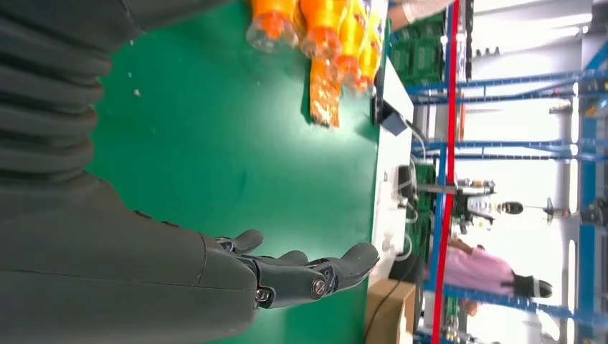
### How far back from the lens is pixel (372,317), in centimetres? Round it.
81 cm

